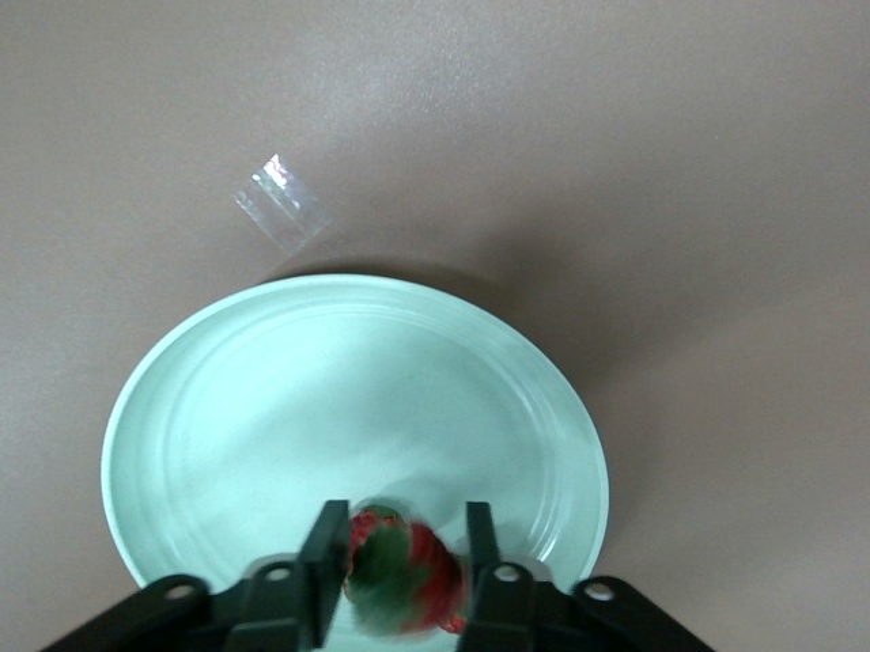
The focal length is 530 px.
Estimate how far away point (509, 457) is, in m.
0.22
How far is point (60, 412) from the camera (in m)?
0.22
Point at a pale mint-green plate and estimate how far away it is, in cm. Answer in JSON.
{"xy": [309, 390], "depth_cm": 21.4}
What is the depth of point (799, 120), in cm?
18.3
